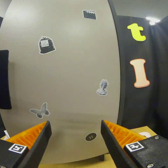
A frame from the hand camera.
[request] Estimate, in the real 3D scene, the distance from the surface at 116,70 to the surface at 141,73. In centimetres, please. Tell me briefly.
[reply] ~67.1 cm
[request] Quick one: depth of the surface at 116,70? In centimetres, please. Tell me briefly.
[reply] Roughly 24.8 cm from the viewpoint.
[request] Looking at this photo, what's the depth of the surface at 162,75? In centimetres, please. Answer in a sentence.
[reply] It's roughly 71.0 cm from the lens.
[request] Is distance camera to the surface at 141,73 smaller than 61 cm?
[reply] no
